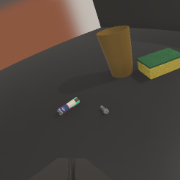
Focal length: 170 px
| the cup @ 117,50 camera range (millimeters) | 365 |
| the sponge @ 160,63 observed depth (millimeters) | 346 |
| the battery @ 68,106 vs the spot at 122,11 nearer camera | battery @ 68,106 |
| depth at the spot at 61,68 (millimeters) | 593 |
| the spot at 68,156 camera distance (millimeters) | 240 |
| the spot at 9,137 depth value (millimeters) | 315 |
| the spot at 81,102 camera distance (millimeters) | 361 |
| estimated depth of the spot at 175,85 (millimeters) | 316 |
